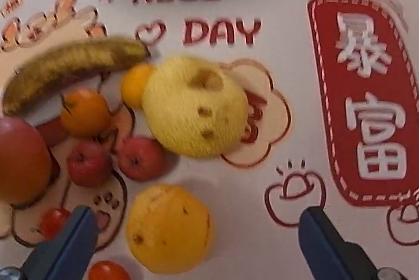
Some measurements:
[request] How wide is the orange near x=169, y=229 from the gripper's point of view, in meters? No need to be exact.
[reply] about 0.05 m
[request] How far back from the lens is the orange near x=169, y=229, in meters? No need to be exact.
[reply] about 0.17 m
